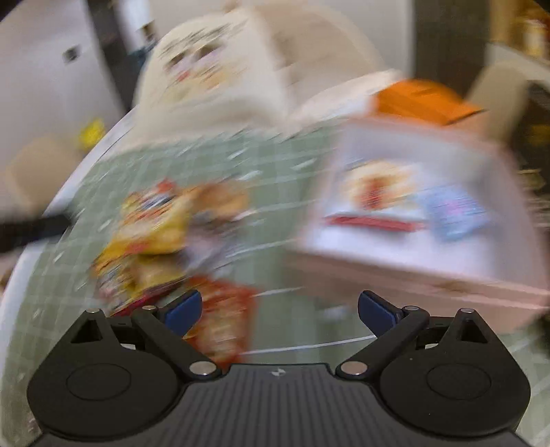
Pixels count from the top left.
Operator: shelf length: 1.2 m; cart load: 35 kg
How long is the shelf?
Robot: 1.2 m
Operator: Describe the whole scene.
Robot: Several colourful packets lie on a grey-green table, next to a pale open bin with a few items inside. Two black gripper fingers reach in from the bottom edge. Pale, chair-like shapes and other blurred things are in the background.
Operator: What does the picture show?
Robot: A blurry view of a table with colourful packets on the left and a pale open bin holding a few items on the right, with two black gripper fingers at the bottom.
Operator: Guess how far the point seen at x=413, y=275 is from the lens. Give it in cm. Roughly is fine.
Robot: approximately 13 cm
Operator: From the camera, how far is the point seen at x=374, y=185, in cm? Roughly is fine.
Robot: approximately 24 cm
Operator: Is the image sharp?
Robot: No, most of the scene is blurred, while the black gripper fingers are fairly clear.
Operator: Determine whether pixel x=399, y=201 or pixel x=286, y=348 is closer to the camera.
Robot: pixel x=286, y=348
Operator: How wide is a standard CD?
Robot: A standard CD is 12 cm across.
